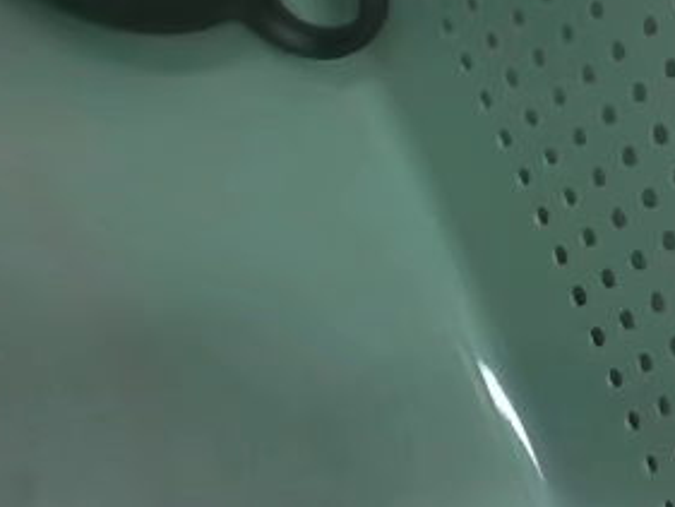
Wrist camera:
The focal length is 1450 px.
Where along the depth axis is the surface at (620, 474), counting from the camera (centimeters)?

32.7 centimeters from the camera.

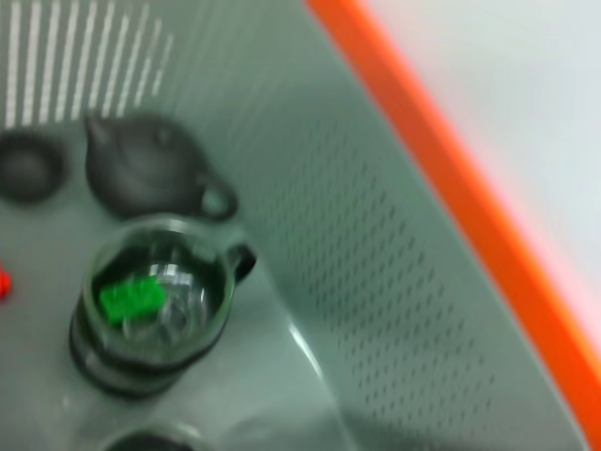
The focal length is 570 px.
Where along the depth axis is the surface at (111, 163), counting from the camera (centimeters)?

37.4 centimeters from the camera.

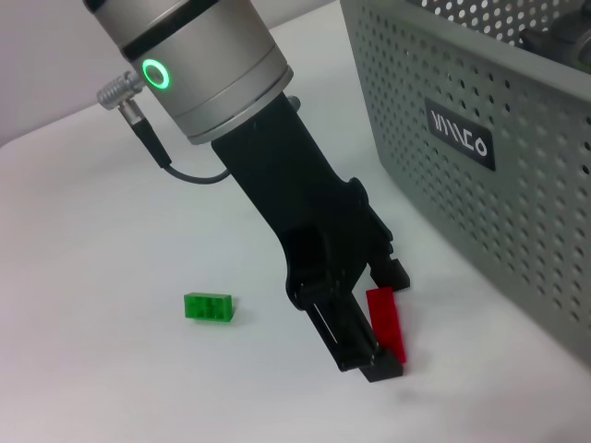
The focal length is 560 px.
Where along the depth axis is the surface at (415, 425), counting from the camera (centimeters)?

27.9 centimeters from the camera.

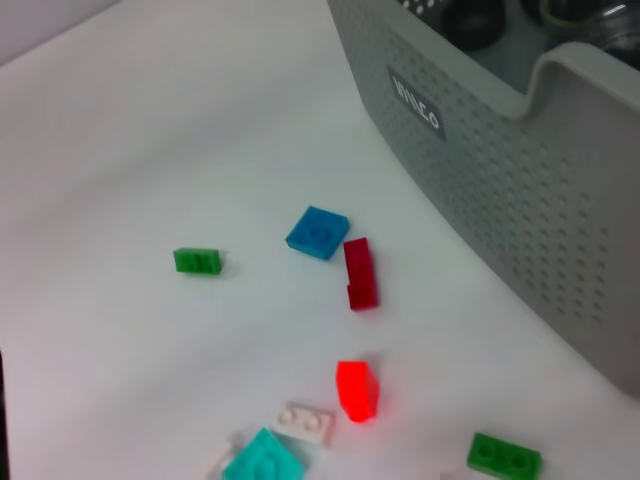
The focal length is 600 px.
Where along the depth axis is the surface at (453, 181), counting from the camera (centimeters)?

32.0 centimeters from the camera.

